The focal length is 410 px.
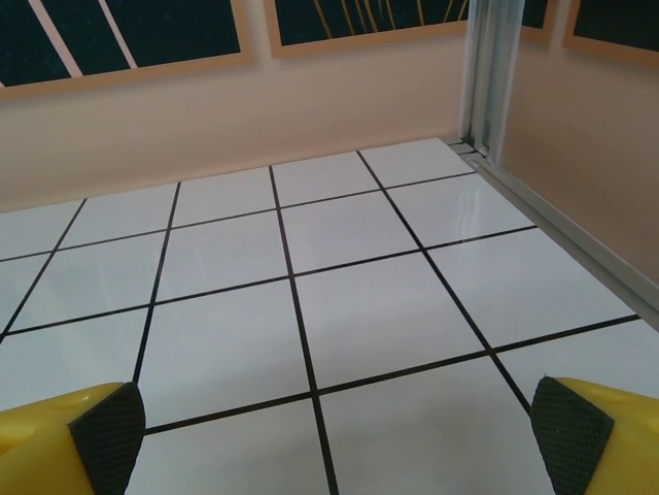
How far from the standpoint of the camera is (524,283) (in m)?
0.270

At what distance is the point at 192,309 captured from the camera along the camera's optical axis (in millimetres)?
279

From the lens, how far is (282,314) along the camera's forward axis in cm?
26.7

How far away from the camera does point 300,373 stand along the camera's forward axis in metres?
0.229

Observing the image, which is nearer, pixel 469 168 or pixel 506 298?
pixel 506 298

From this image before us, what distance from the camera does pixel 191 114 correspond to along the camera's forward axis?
1.433 ft

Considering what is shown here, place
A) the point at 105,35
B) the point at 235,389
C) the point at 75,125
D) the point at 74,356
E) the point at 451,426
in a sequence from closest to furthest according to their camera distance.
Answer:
the point at 451,426
the point at 235,389
the point at 74,356
the point at 105,35
the point at 75,125

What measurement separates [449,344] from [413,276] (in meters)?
0.063

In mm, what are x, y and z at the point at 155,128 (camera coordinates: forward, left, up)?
(437, 187, 133)

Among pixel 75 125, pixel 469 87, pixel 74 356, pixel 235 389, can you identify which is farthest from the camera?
pixel 469 87

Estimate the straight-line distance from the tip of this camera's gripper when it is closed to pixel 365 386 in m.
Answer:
0.132

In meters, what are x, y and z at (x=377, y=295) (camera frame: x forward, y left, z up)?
(0.274, -0.032, -0.029)

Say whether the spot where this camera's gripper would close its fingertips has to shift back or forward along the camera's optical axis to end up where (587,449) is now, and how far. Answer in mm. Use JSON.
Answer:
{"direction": "back", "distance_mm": 19}

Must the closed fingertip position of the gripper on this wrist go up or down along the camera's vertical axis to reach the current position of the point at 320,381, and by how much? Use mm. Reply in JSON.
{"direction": "down", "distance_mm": 37}

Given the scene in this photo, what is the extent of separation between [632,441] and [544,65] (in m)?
0.424

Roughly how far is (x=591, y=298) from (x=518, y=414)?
10.4cm

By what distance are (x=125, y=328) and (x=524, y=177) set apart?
427mm

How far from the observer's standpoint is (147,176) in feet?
1.499

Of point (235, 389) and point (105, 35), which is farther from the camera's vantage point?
point (105, 35)

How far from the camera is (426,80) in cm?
47.1

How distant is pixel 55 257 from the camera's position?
0.346 metres

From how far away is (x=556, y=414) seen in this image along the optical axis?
83mm

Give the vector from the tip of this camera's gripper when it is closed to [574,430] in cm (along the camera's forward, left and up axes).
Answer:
(-1.5, -4.5, 0.0)

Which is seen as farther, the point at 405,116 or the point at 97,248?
the point at 405,116

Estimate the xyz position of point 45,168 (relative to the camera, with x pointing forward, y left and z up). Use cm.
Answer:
(43.5, 30.6, 9.0)

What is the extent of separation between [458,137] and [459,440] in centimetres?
40.7

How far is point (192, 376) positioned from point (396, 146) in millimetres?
340
